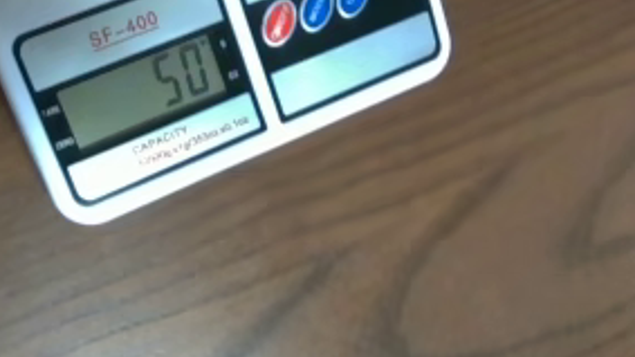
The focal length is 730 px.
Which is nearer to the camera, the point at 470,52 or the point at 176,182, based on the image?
the point at 176,182

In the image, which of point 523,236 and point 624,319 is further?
point 624,319

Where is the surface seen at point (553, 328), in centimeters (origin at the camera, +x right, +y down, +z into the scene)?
(9.3, 6.1, 31.0)

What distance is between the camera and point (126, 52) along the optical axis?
22.0cm

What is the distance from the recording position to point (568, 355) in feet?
1.029

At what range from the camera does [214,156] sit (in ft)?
0.777

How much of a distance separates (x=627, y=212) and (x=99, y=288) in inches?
8.72

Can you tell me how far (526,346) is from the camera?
30.5cm

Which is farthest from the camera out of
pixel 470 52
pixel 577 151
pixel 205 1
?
pixel 577 151

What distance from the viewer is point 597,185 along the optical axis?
1.053 ft

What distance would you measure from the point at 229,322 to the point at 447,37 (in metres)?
0.132

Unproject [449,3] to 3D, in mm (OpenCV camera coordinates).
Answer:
(48, -66, 292)

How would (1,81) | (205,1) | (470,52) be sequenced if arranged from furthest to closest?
(470,52) > (205,1) > (1,81)

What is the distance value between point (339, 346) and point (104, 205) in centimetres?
10.4

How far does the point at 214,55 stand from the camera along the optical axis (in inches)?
9.18

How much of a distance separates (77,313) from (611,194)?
22.3 cm

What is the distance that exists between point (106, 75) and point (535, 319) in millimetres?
196

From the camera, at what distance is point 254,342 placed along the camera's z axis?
10.10 inches

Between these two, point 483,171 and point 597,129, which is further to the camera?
point 597,129

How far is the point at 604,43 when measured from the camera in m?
0.323

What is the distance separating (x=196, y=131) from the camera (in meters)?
0.233

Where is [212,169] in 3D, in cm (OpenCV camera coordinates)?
(-3.5, -0.3, 23.7)

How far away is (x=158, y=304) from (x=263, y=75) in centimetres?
8.5
